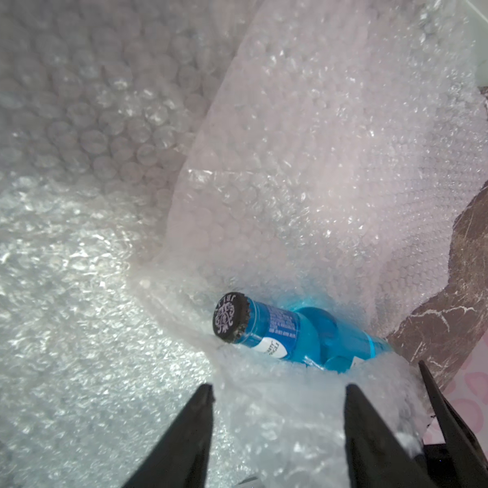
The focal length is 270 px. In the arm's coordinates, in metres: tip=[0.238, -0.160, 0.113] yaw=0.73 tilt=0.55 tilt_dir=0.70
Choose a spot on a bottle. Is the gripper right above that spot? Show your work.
Bottle: pixel (288, 334)
Where the gripper would land: (193, 262)
Error right in the image ≈ 0.044 m
Error up in the image ≈ -0.045 m
Image right, in the arm's axes = (cos(yaw), sin(yaw)) = (cos(0.73), sin(0.73)) = (0.745, 0.667)
Image up, in the arm's axes = (-sin(yaw), cos(yaw)) = (-0.667, 0.745)
Move = error right × image right + error up × image up = 0.044 × (0.745, 0.667) + (-0.045) × (-0.667, 0.745) = (0.063, -0.004) m
Target = tip + move = (0.238, -0.160) + (0.063, -0.004) = (0.301, -0.164) m
Distance to move = √(0.063² + (-0.004)²) = 0.063 m
Lined up (within 0.02 m)? 0.063 ≥ 0.02, so no
